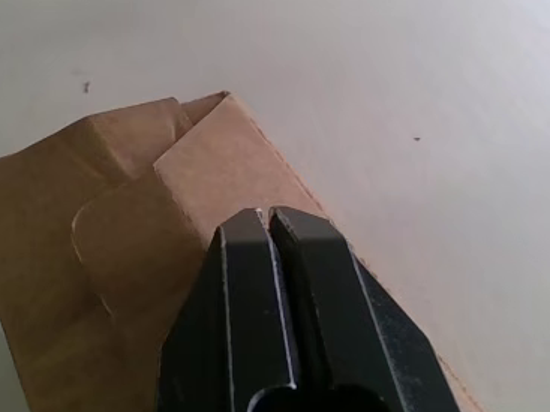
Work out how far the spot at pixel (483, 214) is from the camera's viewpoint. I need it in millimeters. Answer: 197 millimeters
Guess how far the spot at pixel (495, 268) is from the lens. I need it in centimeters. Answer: 18.6 centimeters
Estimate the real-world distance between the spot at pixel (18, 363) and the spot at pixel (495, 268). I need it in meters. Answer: 0.140 meters
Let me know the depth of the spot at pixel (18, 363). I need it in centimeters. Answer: 10.1 centimeters
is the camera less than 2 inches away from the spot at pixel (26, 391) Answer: nope
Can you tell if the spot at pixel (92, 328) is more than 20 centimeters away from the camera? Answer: nope
